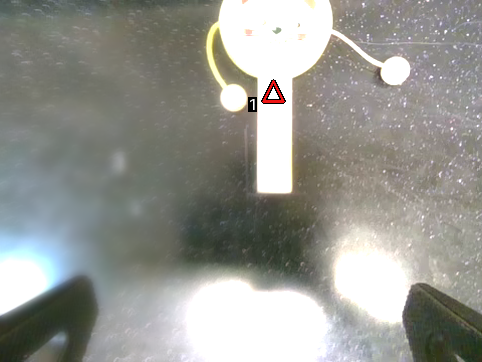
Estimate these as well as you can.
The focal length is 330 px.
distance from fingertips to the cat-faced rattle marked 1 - 8cm
